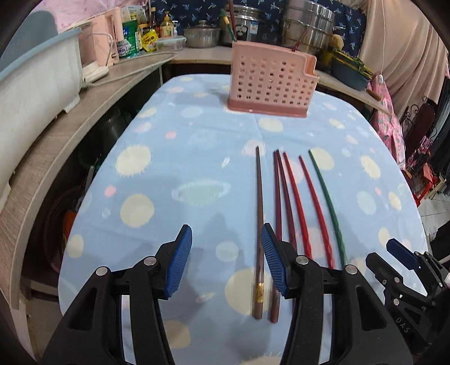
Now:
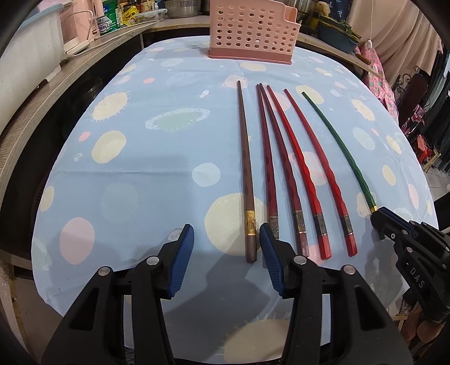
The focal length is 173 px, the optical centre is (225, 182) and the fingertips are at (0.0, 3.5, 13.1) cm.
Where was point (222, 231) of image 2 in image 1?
[238, 298]
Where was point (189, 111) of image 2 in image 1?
[212, 183]
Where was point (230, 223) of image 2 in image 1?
[245, 291]
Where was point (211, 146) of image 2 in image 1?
[231, 224]
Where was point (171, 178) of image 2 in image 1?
[197, 253]
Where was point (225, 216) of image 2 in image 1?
[241, 286]
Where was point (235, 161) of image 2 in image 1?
[251, 240]
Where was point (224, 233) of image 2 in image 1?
[240, 299]
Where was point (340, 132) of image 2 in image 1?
[344, 202]
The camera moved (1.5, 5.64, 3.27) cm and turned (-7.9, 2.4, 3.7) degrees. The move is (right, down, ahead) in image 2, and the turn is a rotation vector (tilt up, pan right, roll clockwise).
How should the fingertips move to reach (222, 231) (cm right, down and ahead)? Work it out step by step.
In image 1: (238, 298)
Lens distortion: too large to triangulate
Depth by eye ≈ 12.7 cm
Right of the camera = (x − centre x) × depth / focal length = (222 − 225) × 12.7 / 173 = -0.2 cm
Down from the camera = (y − centre y) × depth / focal length = (231 − 182) × 12.7 / 173 = 3.6 cm
Offset = (right, down, depth) − fingertips = (-0.2, 3.6, 12.7) − (0.0, 3.5, 13.1) = (-0.2, 0.1, -0.4) cm
Is that point where the fingertips would close? yes
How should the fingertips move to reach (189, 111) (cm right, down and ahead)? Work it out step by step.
In image 1: (212, 183)
Lens distortion: too large to triangulate
Depth by eye ≈ 19.1 cm
Right of the camera ≈ -4.2 cm
Down from the camera ≈ -8.5 cm
Offset = (right, down, depth) − fingertips = (-4.2, -8.5, 19.1) − (0.0, 3.5, 13.1) = (-4.2, -12.0, 6.0) cm
Is that point where the fingertips would close? no
